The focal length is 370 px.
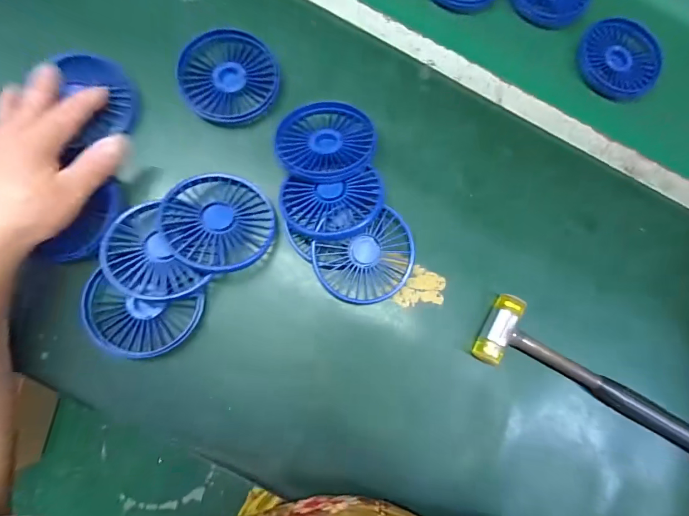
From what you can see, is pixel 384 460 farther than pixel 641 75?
No

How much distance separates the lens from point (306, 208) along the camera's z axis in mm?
316

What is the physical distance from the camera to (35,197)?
28.9 cm

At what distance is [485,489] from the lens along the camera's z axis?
0.972ft

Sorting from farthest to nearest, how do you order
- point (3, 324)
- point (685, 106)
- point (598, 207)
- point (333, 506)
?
1. point (685, 106)
2. point (598, 207)
3. point (3, 324)
4. point (333, 506)

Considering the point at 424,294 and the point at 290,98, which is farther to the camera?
the point at 290,98

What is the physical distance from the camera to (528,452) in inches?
12.13

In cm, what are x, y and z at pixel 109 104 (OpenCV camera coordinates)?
(-19.7, -13.0, 34.4)

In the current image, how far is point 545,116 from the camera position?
0.361 meters

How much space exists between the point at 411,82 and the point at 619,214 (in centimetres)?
23.7

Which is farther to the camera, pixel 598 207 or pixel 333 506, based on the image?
pixel 598 207

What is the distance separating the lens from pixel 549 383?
31.6 cm

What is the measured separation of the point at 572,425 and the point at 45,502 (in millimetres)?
1170

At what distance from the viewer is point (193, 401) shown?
0.312m

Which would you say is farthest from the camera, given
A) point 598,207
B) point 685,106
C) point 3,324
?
point 685,106

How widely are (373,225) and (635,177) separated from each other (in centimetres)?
27.0

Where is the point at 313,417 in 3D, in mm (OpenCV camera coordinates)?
(-25, 138, 312)

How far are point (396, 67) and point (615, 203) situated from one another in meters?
0.250

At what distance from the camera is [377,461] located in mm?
310

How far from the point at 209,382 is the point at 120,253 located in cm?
12.6

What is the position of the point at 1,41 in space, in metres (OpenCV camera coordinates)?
(-0.428, -0.271, 0.528)

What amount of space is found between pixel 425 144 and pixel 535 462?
1.009ft

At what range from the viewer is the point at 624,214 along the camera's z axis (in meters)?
0.336
